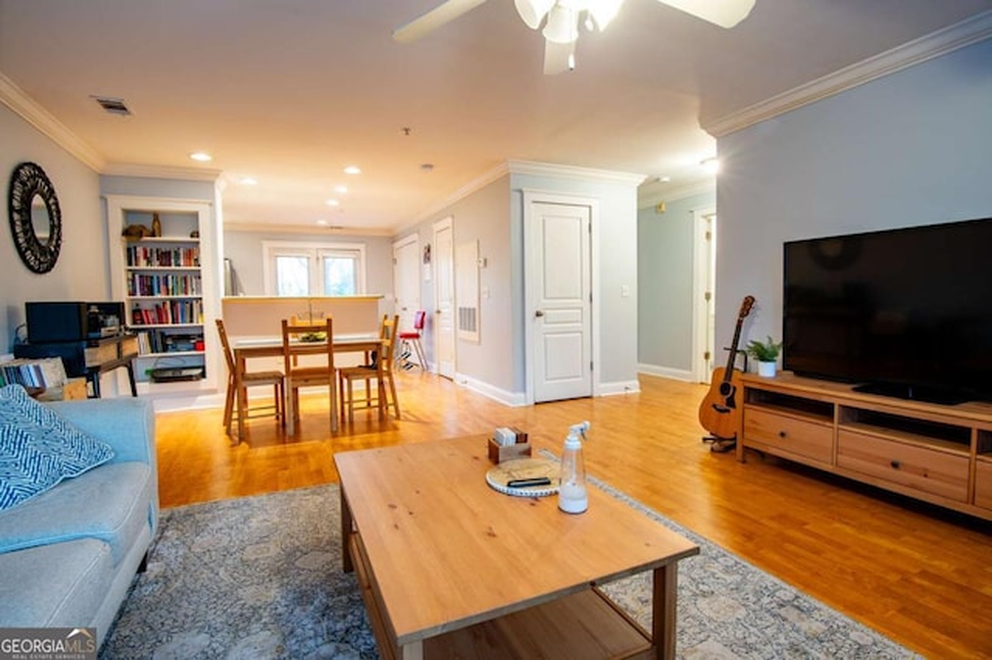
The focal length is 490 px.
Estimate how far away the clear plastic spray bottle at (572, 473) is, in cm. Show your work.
Endpoints: (574, 424), (573, 514)
Actual size ~ 26.5 cm
Size in the image = sqrt((574 - 573)**2 + (514 - 424)**2) = 90 px
Distance = focal length * actual size / size in the image = 490 * 26.5 / 90 = 144.3 cm
